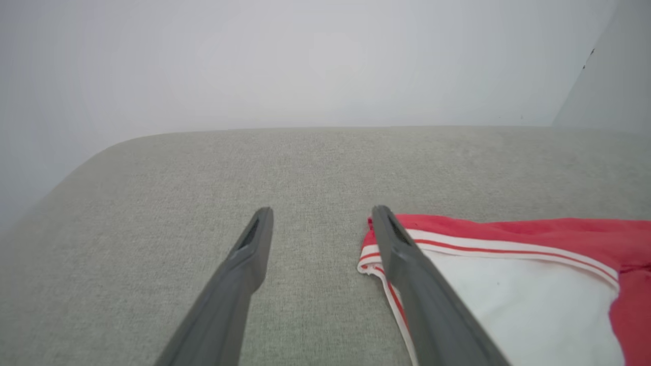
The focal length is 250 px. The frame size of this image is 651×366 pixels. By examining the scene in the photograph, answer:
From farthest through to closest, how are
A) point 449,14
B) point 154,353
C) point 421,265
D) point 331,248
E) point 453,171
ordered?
point 449,14 > point 453,171 > point 331,248 > point 154,353 > point 421,265

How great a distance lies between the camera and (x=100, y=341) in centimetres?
16.1

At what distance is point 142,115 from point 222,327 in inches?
24.97

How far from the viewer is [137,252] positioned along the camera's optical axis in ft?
0.716

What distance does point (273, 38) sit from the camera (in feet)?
1.609

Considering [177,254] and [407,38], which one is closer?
[177,254]

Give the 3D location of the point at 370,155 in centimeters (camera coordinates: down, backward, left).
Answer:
(-2.5, -33.6, -6.2)

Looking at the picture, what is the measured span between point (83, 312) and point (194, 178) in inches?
6.38

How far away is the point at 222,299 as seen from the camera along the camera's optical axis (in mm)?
67

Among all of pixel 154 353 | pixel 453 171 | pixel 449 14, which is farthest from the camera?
pixel 449 14

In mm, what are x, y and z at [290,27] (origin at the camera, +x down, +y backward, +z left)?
(-282, -480, 62)

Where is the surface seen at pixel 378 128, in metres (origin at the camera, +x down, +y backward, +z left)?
(-0.076, -0.418, -0.092)

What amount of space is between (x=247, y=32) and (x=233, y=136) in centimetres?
22.5

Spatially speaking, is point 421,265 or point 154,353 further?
point 154,353

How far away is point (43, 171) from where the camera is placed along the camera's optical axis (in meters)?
0.592

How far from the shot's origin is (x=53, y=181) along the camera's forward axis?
60.9cm

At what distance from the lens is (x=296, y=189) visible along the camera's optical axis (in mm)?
278

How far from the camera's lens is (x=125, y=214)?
259mm

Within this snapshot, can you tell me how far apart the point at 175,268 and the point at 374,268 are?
0.160 metres

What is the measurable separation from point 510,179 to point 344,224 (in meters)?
0.209

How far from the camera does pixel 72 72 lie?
48.1 centimetres

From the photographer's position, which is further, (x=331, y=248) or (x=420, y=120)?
(x=420, y=120)

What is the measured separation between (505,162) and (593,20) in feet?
1.772
